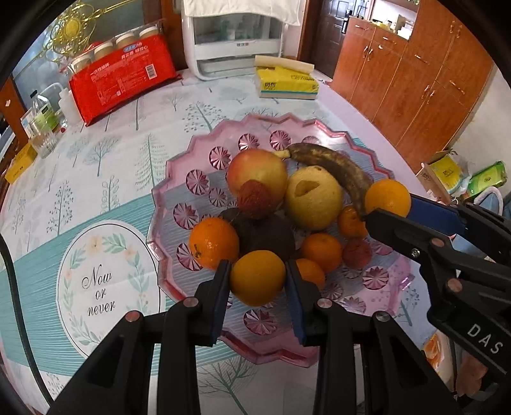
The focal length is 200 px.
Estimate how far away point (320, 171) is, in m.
0.197
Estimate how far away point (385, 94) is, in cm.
117.1
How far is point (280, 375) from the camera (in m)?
0.152
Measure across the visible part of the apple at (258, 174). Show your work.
Physical size ≈ 6.0 cm
Edge pixels: (228, 169), (287, 180)
Size in pixels = sqrt((287 - 228)^2 + (180 - 169)^2) = 60 px
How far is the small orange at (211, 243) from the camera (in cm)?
15.9
